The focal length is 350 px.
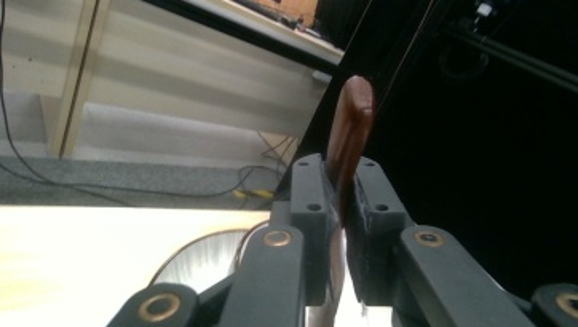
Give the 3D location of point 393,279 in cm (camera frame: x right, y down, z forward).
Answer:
(2.4, 2.7, 7.8)

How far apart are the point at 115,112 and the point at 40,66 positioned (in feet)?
2.039

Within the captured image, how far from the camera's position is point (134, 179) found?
142.4cm

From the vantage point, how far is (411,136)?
4.487 ft

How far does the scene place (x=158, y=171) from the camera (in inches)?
60.91

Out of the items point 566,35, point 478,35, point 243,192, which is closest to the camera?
point 566,35

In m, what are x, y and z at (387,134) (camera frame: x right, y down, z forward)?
(0.417, -0.122, 1.456)

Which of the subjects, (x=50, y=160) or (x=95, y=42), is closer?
(x=95, y=42)

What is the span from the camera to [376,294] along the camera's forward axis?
0.081 meters

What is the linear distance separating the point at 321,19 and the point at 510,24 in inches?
45.60

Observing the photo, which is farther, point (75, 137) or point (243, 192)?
point (243, 192)

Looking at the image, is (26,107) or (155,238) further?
(26,107)

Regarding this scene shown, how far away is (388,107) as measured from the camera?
1489 millimetres

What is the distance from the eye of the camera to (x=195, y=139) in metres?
1.889

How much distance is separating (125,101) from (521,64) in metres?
1.365

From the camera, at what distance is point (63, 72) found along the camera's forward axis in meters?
1.125

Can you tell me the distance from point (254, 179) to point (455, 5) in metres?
1.234

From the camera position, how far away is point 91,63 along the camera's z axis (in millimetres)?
1164

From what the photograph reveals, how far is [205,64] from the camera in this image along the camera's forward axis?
1410 mm

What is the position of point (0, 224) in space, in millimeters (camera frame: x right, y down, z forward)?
(-191, 40, 235)

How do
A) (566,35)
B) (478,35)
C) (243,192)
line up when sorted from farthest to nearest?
(243,192) > (478,35) > (566,35)

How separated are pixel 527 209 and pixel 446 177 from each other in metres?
0.274

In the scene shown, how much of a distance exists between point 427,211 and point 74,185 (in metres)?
1.274
